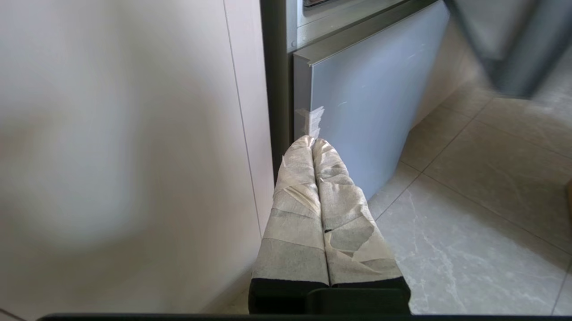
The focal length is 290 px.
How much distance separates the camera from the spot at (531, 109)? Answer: 167.6 centimetres
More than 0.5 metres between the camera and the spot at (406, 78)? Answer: yes
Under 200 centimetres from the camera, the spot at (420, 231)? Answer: yes
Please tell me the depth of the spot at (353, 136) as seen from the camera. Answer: 77.9 centimetres
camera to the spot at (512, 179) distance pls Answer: 133.0 centimetres
